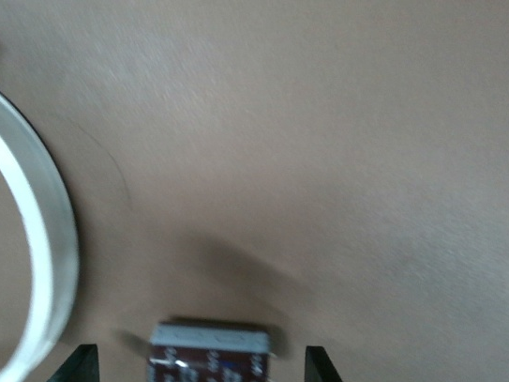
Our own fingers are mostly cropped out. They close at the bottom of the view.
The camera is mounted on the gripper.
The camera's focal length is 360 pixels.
Quick one: gripper-relative move to the capacitor, all three components? Answer in inches. -> right 0.3, up 0.5, back 0.9
What tool-frame translation puts the tip on the white curved bracket? Answer in inches. -> left 2.5, up 3.6, back 1.0
